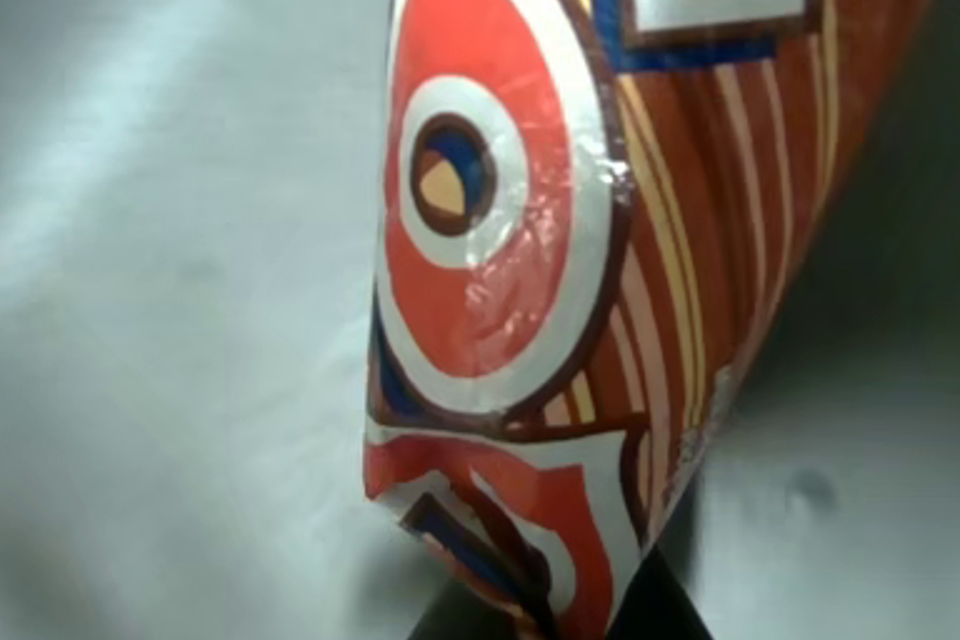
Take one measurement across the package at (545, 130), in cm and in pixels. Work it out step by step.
True span ~ 3.6 cm
Edges: (387, 54), (804, 255)
Apparent span = sqrt((804 - 387)**2 + (255 - 54)**2) = 463 px
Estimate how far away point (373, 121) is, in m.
0.10
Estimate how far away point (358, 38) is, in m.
0.09
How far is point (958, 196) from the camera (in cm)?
8.9
